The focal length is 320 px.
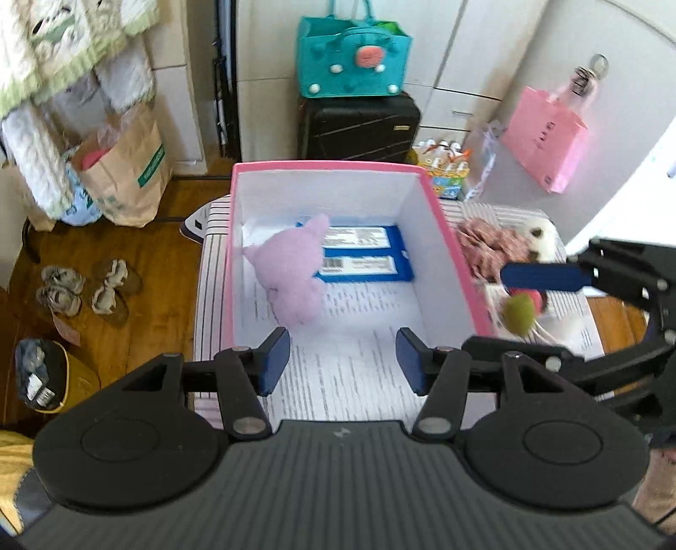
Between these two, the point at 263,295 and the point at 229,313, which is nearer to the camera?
the point at 229,313

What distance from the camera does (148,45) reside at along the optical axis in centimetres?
70.3

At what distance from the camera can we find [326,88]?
76.2 cm

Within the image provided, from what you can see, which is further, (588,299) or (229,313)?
(588,299)

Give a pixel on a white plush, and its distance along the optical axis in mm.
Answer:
(543,236), 379 mm

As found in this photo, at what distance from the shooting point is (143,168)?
0.828m

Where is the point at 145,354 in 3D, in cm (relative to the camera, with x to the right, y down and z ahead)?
(-64.2, 30.9, 86.1)

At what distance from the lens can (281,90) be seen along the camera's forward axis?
90.6 centimetres

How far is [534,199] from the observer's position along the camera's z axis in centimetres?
99.2

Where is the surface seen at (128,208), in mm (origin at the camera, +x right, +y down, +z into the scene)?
(-675, -166, 830)

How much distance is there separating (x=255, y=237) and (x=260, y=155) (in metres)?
0.869

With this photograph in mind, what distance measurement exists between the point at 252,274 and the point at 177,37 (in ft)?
3.030

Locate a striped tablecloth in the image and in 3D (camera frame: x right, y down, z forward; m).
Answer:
(211,262), at (-0.151, 0.002, 0.349)

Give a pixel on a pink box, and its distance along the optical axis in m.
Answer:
[448, 236], 0.294 m

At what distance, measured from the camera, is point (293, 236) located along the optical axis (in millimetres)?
323

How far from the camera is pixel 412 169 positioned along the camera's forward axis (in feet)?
1.089

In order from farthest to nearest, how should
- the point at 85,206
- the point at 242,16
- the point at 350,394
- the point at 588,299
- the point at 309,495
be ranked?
the point at 588,299 → the point at 85,206 → the point at 242,16 → the point at 350,394 → the point at 309,495

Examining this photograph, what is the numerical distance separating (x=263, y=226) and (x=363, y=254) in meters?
0.124

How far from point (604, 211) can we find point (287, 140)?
44.04 inches

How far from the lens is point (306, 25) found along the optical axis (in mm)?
648
